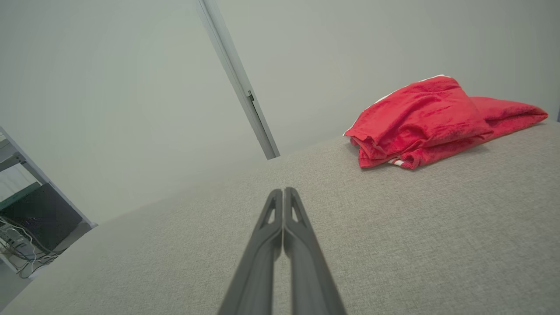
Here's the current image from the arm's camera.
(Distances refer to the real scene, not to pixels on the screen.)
So how far is point (50, 88) from point (380, 64)? Use a full sentence.
Answer: The straight-line distance between point (50, 88) and point (380, 64) is 1172 millimeters.
Give me the depth of point (388, 225). Use a full sentence.
Answer: The distance between the lens and point (388, 225) is 220 millimeters.
How far into the scene is point (425, 107), counting from the camera? Use a full sentence.
Answer: The range from the camera to point (425, 107) is 298 millimeters.
